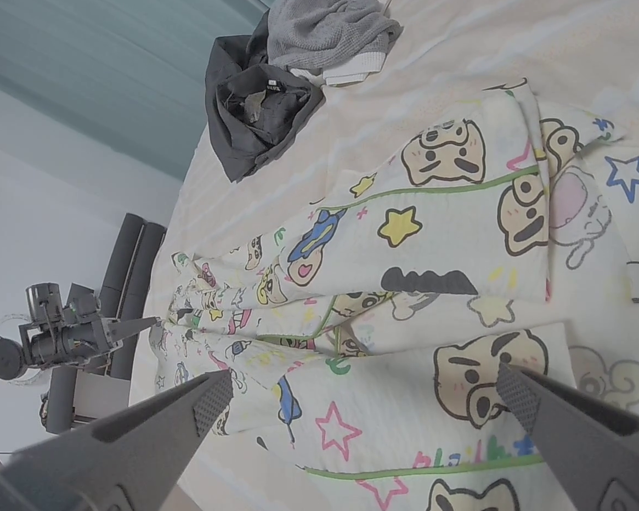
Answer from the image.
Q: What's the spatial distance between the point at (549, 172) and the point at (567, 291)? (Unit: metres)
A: Around 0.059 m.
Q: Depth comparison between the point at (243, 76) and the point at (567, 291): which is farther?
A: The more distant is the point at (243, 76).
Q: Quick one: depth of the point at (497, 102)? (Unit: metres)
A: Around 0.114 m.
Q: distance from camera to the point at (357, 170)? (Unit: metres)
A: Looks like 0.226 m.
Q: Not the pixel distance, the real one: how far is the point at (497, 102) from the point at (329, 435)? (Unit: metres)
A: I'd say 0.189 m.
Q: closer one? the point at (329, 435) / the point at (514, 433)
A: It's the point at (514, 433).
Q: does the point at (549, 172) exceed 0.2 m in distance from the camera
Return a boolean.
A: False
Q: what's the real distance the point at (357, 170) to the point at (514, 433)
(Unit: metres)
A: Best guess: 0.204 m.
